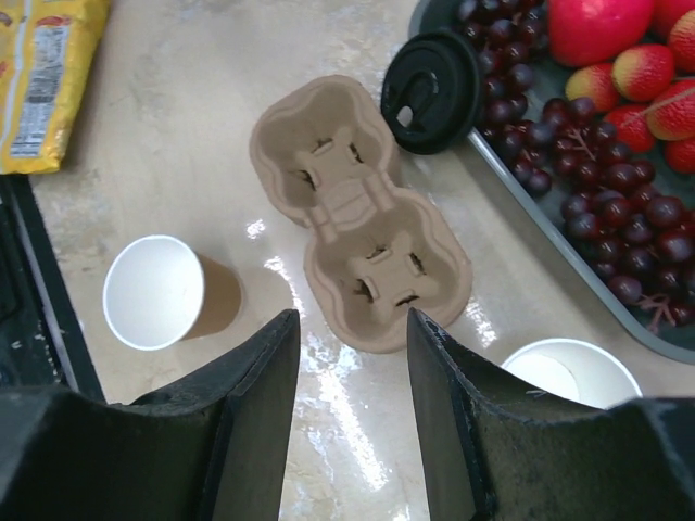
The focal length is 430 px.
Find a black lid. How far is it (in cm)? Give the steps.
Position in the image: (432, 78)
Edge pixels: (431, 33), (431, 153)
Size in the image = 153 - 33 = 120 px
Real size ≈ 8.5 cm
Distance = focal length × real size / size in the image = 430 × 8.5 / 120 = 30.5 cm
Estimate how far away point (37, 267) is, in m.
0.47
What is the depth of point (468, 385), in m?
0.08
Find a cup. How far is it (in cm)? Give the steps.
Position in the image: (167, 293)
Edge pixels: (103, 307), (229, 270)
Size in the image = √((229 - 103)² + (307 - 270)²) = 131 px
Real size ≈ 10.3 cm
Distance = focal length × real size / size in the image = 430 × 10.3 / 131 = 33.8 cm
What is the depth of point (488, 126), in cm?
33.4
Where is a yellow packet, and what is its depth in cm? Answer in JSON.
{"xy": [49, 37], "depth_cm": 46.7}
